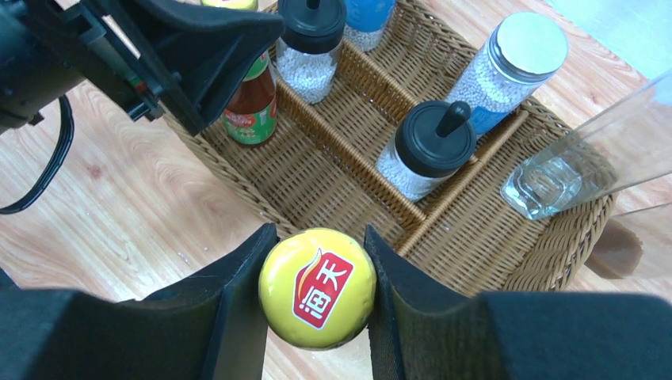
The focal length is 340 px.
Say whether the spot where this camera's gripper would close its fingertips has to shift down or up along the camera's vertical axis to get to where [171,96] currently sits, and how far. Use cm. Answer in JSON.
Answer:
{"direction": "up", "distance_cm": 6.0}

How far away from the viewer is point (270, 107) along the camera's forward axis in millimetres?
299

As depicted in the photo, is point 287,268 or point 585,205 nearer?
point 287,268

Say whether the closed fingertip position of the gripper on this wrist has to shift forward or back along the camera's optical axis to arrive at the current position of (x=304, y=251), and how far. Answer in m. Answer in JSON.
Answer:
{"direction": "back", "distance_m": 0.054}

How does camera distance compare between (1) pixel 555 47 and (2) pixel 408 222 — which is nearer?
(1) pixel 555 47

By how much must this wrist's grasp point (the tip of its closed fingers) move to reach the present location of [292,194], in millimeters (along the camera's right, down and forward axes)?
(-36, -13, 211)

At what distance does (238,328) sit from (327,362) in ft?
0.91

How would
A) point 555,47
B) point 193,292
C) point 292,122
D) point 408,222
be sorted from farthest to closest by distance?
point 292,122 → point 408,222 → point 555,47 → point 193,292

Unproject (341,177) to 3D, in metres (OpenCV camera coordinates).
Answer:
(0.009, -0.011, 0.372)

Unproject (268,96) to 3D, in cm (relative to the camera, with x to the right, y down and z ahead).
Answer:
(-5.4, -7.7, 28.5)

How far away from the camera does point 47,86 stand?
0.463 ft

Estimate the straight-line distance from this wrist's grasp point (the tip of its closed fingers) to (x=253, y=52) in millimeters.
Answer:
119

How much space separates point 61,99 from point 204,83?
9.3 centimetres

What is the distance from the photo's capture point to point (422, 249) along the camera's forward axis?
1.182 ft

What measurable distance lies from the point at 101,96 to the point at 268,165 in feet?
0.67

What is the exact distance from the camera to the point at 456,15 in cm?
46.6

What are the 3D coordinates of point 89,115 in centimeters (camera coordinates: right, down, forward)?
(-26.5, -7.9, 36.8)

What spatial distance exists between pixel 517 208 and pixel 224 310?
383 mm

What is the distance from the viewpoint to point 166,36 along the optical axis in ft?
0.46

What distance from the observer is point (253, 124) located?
0.31 metres

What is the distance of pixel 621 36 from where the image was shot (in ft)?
1.50

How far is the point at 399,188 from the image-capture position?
333 millimetres

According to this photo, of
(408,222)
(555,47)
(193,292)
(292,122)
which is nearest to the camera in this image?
(193,292)

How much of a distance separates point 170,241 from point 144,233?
0.090ft

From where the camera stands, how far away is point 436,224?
369 mm

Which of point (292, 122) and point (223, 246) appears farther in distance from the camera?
point (292, 122)

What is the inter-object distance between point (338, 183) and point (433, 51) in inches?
7.70
